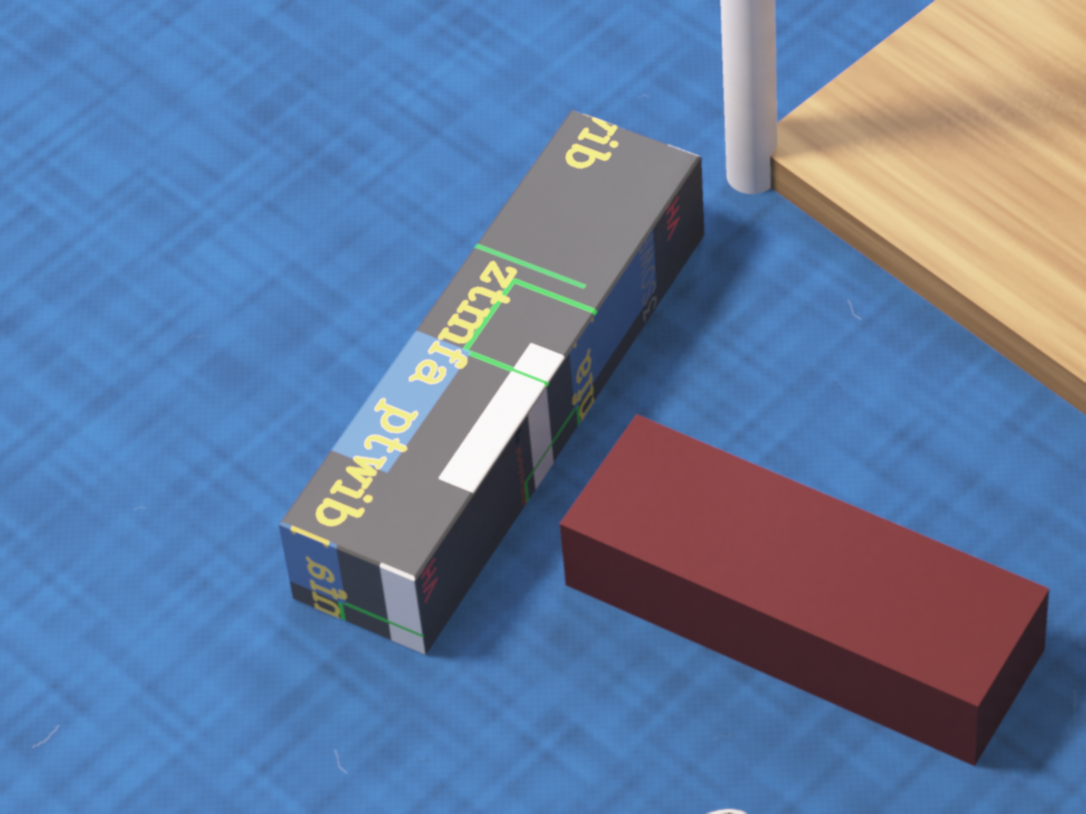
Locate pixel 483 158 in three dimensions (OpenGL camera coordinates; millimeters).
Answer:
(-19, 79, -1233)

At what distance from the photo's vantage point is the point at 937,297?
1.180 m

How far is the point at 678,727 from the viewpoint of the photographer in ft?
3.595

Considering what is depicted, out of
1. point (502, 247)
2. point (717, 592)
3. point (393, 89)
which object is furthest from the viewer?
point (393, 89)

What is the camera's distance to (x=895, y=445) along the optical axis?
115.3 cm

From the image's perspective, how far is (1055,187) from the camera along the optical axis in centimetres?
119.1

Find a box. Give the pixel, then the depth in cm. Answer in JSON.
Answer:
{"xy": [494, 382], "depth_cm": 112.7}

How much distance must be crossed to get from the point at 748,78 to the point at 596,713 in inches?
8.14

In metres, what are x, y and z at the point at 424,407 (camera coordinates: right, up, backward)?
(-0.034, 0.000, -1.123)

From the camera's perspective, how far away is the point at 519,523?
1.143 m

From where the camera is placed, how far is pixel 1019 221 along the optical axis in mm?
1184

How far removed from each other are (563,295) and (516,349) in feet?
0.080

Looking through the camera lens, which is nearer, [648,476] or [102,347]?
[648,476]

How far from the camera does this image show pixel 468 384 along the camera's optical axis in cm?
112.7

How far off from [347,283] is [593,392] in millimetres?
92

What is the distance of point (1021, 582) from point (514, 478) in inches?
6.00

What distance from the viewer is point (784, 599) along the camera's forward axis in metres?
1.084

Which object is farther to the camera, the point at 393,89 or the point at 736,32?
the point at 393,89
